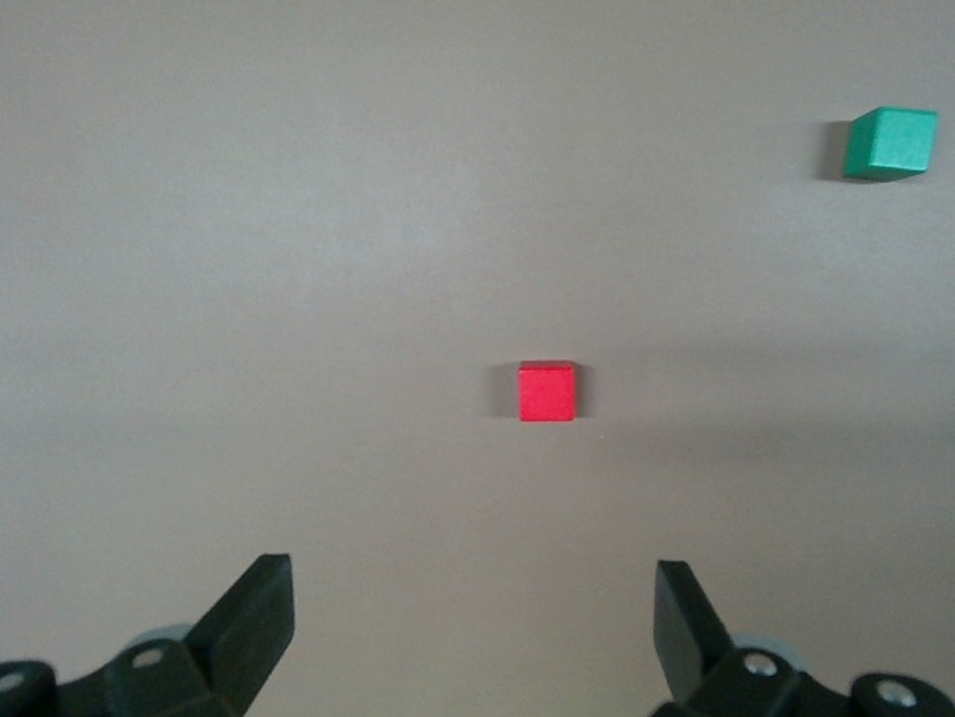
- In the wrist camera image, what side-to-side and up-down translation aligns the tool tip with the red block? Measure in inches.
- right 1.5 inches; up 0.5 inches
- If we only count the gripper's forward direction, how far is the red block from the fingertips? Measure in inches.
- around 15.7 inches
